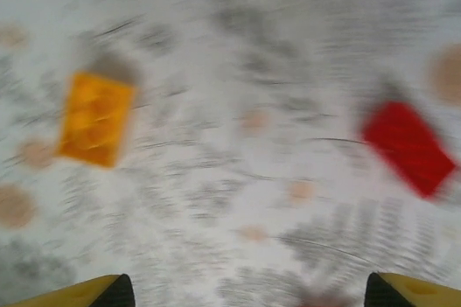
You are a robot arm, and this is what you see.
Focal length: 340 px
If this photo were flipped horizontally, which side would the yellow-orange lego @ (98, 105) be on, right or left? right
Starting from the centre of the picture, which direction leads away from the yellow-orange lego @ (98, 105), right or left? right
